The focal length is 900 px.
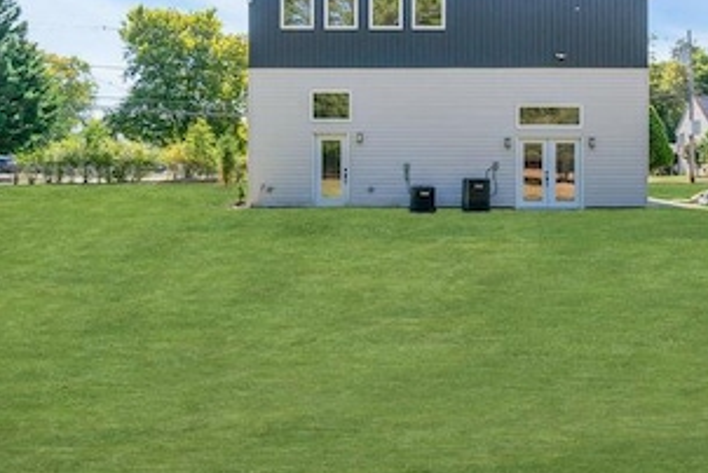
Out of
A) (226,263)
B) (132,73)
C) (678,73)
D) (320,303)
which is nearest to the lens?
(320,303)

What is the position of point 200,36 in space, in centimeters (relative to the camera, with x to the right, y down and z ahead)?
(-989, -1310, 5873)

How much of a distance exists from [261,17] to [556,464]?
20744mm

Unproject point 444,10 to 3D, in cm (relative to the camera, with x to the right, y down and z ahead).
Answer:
(254, -637, 2469)

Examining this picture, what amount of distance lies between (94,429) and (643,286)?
352 inches

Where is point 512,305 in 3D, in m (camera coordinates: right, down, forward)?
(2.35, 1.01, 13.22)

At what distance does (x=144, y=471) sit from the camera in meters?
6.79

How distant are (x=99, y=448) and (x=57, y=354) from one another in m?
3.96

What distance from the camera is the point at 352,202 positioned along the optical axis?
25186mm

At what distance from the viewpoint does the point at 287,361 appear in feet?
35.2

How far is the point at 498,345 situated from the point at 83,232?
11.2m

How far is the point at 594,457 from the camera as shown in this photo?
22.0 ft

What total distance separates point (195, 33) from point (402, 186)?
37.5 metres

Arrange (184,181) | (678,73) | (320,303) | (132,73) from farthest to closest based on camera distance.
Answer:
(678,73) > (132,73) > (184,181) > (320,303)

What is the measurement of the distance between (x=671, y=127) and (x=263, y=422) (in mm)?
68052

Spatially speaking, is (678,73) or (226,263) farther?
(678,73)

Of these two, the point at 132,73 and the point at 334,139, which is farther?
the point at 132,73

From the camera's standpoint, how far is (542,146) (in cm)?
2472

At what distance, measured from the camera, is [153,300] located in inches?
549

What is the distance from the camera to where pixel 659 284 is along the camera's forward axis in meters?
14.1

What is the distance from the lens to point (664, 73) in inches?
2660

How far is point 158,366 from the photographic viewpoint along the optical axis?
10644mm

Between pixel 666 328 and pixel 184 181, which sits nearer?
pixel 666 328
